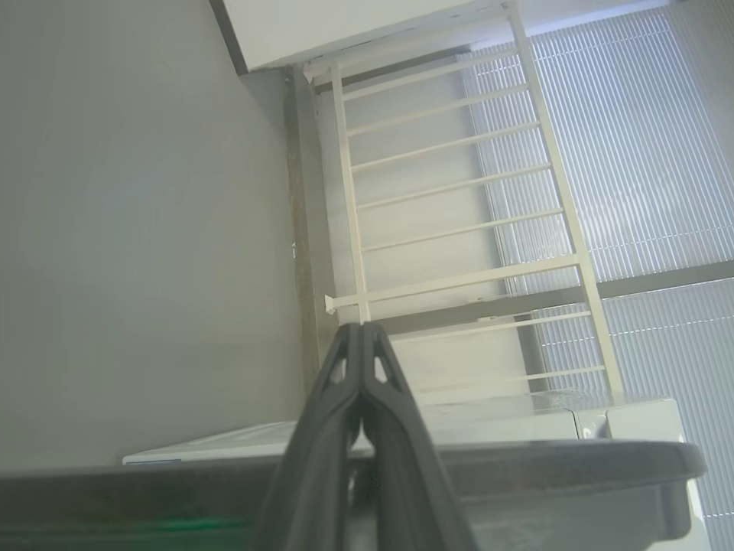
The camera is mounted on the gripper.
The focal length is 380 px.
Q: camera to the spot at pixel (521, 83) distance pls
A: 124.3 cm
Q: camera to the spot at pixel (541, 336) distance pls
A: 116.5 cm
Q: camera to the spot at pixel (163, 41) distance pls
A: 80.5 cm
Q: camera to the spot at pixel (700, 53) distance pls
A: 115.7 cm
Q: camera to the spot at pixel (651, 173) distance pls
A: 116.3 cm
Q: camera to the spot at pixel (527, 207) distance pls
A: 118.8 cm
